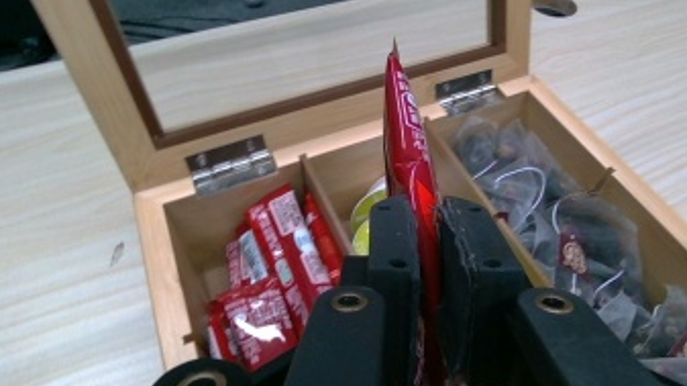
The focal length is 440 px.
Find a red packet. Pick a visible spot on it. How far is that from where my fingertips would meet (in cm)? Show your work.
Where the fingertips would meet: at (425, 242), depth: about 11.4 cm
Red packet: at (253, 303), depth: about 17.9 cm
Ahead = object depth - fingertip depth = 17.9 - 11.4 = 6.5 cm
Right of the fingertips: about -6.4 cm
Down from the fingertips: about 2.9 cm
Total distance = sqrt(ahead^2 + right^2 + down^2) = sqrt(6.5^2 + (-6.4)^2 + 2.9^2) = 9.6 cm
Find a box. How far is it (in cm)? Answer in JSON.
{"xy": [319, 125], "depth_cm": 22.9}
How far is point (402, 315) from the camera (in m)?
0.078
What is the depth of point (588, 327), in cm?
6.6
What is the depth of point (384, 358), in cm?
6.1
